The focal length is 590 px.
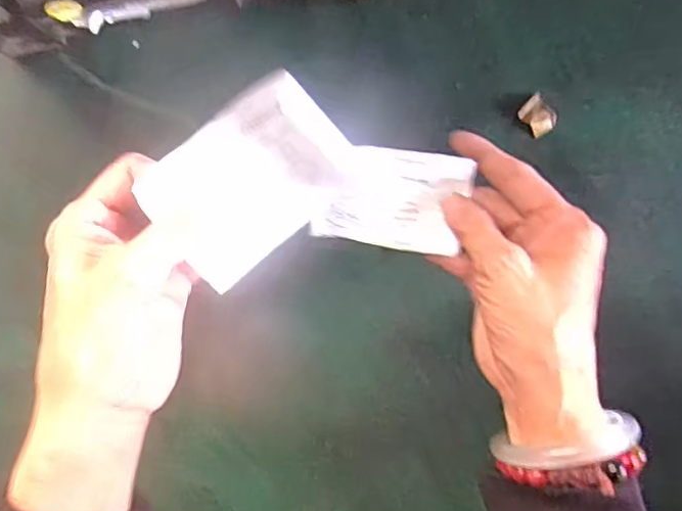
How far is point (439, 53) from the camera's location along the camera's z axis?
1.433ft

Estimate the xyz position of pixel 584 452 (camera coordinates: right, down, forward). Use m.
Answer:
(0.102, 0.084, 0.269)

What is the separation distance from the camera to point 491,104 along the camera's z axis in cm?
43.7

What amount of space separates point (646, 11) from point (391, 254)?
0.243m

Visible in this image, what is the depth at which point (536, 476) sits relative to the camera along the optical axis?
27.9 cm

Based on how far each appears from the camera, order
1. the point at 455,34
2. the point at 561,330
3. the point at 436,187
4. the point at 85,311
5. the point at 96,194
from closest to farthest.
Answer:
1. the point at 85,311
2. the point at 96,194
3. the point at 561,330
4. the point at 436,187
5. the point at 455,34

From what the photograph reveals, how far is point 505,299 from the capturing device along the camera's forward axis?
28.5cm

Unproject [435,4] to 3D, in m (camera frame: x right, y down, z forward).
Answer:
(0.066, -0.179, 0.432)

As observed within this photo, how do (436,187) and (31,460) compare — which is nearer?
(31,460)

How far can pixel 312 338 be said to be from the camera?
0.455 metres

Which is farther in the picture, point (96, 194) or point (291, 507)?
point (291, 507)

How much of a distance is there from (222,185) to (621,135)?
320mm

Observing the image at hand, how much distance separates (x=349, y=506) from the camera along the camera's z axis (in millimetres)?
448

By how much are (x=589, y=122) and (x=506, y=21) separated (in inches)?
3.61

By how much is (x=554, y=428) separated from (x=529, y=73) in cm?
26.1

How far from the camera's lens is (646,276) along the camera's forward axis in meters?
0.455

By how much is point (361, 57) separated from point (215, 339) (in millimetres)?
239

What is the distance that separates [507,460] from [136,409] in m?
0.173

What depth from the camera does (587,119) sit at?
443mm

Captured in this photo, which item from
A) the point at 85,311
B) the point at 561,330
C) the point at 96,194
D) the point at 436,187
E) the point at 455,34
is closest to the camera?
the point at 85,311

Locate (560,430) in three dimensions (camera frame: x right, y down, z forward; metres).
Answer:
(0.094, 0.076, 0.274)

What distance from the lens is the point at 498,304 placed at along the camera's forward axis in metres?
0.287
